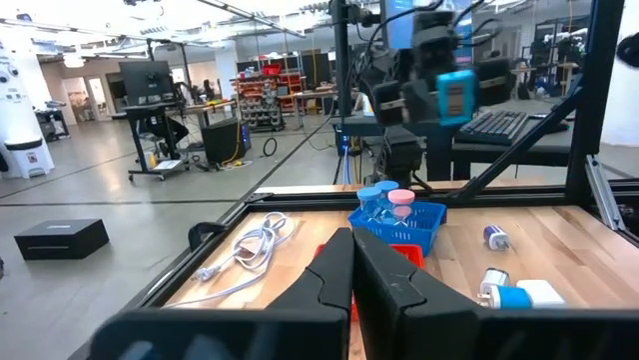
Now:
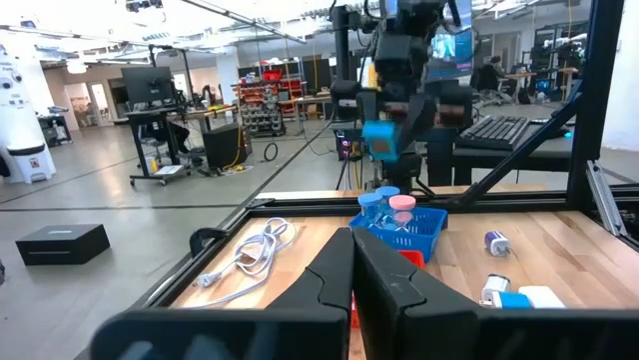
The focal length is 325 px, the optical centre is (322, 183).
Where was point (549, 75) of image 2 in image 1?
[549, 70]
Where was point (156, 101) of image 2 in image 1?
[154, 96]
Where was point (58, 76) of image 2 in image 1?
[55, 70]
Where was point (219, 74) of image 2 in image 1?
[217, 69]
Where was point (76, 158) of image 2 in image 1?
[74, 153]
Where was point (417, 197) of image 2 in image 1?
[416, 191]
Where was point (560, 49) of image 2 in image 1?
[560, 44]
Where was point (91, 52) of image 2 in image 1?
[88, 46]
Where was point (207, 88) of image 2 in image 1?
[206, 83]
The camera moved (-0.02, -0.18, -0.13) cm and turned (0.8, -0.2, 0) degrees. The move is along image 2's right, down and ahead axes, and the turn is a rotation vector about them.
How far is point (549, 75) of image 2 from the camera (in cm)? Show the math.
In image 1: (549, 70)
Lens distortion: small
Without the rotation = (549, 70) rotated by (-0.8, 0.2, 0) degrees = (550, 75)
Parallax in x = 550 - 549 = 1 px, too small to triangulate
Depth ≈ 442.2 cm
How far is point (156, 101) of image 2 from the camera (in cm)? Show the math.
In image 1: (154, 96)
Lens distortion: small
Without the rotation = (154, 96) rotated by (-0.8, 0.2, 0) degrees = (156, 101)
Parallax in x = 156 - 156 = 0 px, too small to triangulate
Depth ≈ 378.5 cm
